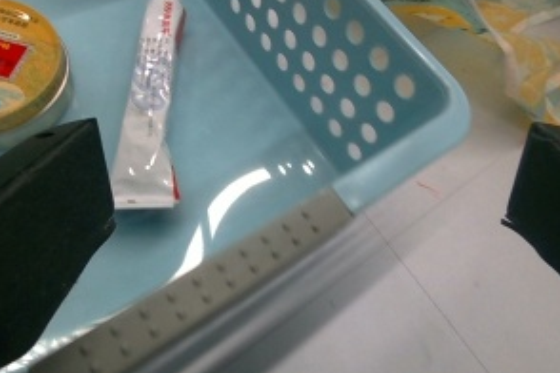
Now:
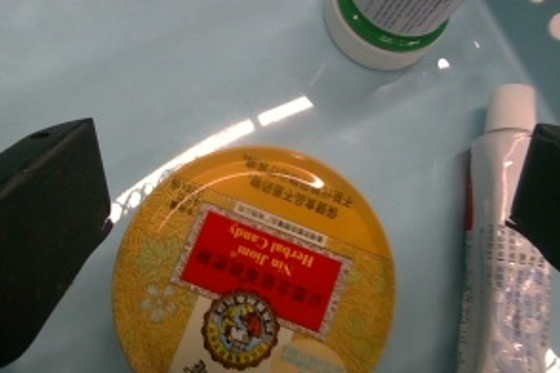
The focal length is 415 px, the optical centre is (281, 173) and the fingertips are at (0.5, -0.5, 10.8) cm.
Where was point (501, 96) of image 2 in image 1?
out of view
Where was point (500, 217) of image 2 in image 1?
[143, 35]
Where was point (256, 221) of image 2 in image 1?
out of view
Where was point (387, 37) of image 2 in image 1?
out of view
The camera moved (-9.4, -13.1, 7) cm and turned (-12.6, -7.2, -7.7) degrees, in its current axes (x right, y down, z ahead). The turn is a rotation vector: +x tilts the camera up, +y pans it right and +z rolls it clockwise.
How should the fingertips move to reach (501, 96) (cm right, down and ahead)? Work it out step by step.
In image 1: out of view, so can't triangulate
Depth by eye ≈ 13.2 cm
Right of the camera = (x - centre x) × depth / focal length = (501 - 281) × 13.2 / 415 = 7.0 cm
Down from the camera = (y - centre y) × depth / focal length = (96 - 173) × 13.2 / 415 = -2.4 cm
From the fingertips = (right, down, depth) - fingertips = (7.0, -2.4, 13.2) - (0.5, -0.5, 10.8) = (6.5, -1.9, 2.4) cm
Between the fingers? no
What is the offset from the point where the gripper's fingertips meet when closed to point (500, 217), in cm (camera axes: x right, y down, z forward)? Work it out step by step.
In image 1: (143, 35)
Lens distortion: small
With the camera's turn undone = (143, 35) rotated by (12.6, 7.2, 7.7) degrees = (215, -85)
Disparity in y = -85 - 217 = -302 px
Pixels from centre = -85 - 173 = -258 px
Depth = (focal length × move down - pixels from centre × move ahead) / disparity = (415 × (-13.1) - (-258) × 7) / (-302) = (-5436.5 - (-1806)) / (-302) = -3630.5 / (-302) = 12.0 cm
Right of the camera = (x - centre x) × depth / focal length = (500 - 281) × 12.0 / 415 = 6.3 cm
Down from the camera = (y - centre y) × depth / focal length = (217 - 173) × 12.0 / 415 = 1.3 cm
From the fingertips = (right, down, depth) - fingertips = (6.3, 1.3, 12.0) - (0.5, -0.5, 10.8) = (5.8, 1.8, 1.2) cm
Between the fingers? no
